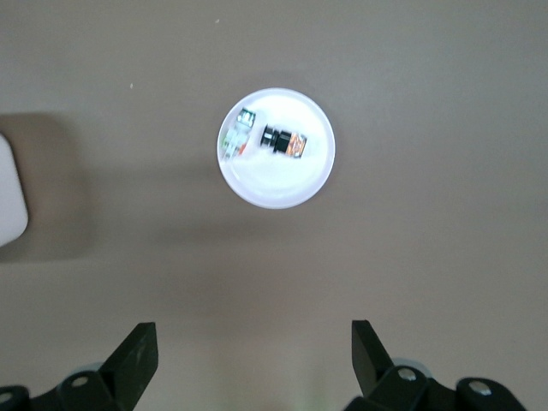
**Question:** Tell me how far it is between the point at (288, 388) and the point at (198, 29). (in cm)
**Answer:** Approximately 66 cm

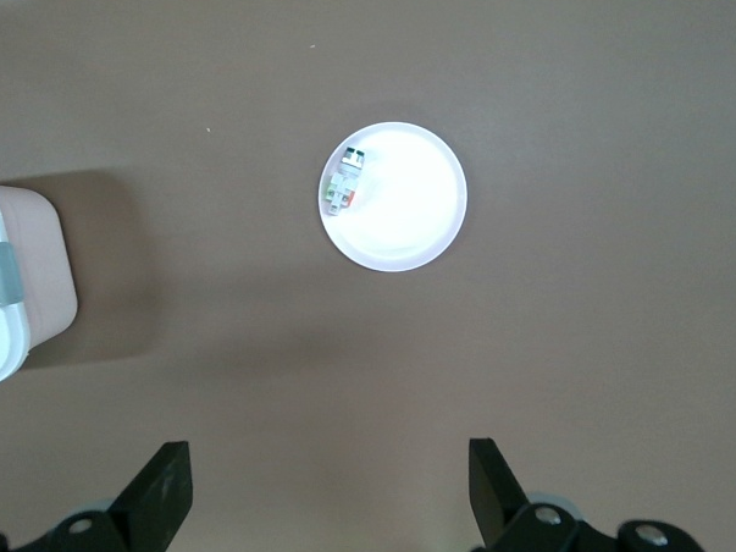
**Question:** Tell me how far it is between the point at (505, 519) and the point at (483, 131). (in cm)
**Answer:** Approximately 55 cm

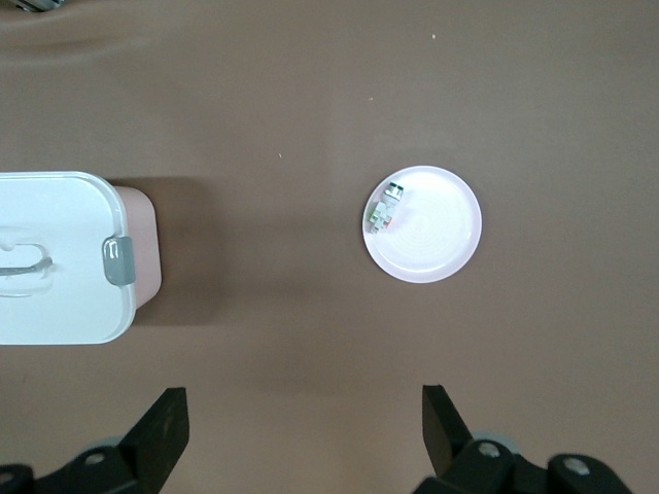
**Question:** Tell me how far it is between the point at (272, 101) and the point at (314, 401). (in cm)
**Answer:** Approximately 52 cm

